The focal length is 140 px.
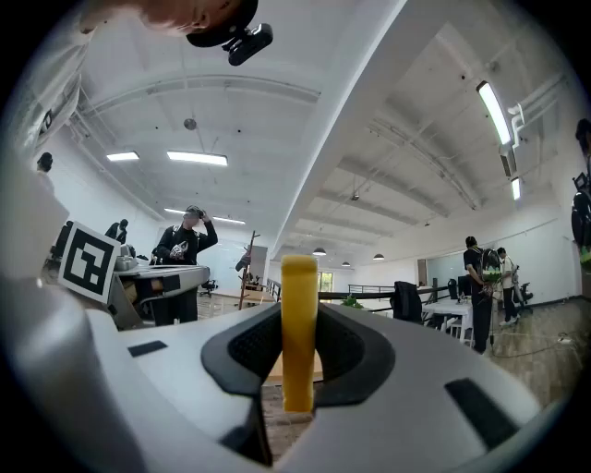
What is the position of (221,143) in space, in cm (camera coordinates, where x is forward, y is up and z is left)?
(251.3, 202.3, 171.0)

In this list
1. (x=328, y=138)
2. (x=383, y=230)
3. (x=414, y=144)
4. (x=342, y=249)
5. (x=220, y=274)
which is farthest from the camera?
(x=342, y=249)

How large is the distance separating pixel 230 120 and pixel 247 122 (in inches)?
12.84

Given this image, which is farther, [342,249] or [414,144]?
[342,249]

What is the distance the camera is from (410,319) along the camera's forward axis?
1.268 m

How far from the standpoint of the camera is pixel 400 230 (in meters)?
5.786

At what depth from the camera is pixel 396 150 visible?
221.3 cm

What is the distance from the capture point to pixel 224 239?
5.441 metres

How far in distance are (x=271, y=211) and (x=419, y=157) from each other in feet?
15.974

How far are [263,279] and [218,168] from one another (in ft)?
14.530

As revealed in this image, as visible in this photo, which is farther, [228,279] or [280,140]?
[228,279]

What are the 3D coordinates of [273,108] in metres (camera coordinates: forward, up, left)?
(1.812, 2.092, 0.415)

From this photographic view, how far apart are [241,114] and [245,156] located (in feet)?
3.558

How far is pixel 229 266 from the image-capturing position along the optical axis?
5.265 meters

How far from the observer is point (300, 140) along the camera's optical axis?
243.5 cm

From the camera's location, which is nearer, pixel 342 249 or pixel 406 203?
pixel 406 203

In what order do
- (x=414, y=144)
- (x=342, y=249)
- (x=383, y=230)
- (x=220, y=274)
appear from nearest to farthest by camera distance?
(x=414, y=144) < (x=220, y=274) < (x=383, y=230) < (x=342, y=249)

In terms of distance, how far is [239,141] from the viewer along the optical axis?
2501 millimetres

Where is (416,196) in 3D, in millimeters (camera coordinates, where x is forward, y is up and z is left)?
(3342, 1168, -3496)

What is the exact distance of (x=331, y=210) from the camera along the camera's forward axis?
508.3cm

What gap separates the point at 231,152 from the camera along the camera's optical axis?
278.9cm

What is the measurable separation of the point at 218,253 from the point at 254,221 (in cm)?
203.2

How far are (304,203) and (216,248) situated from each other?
16.221 ft
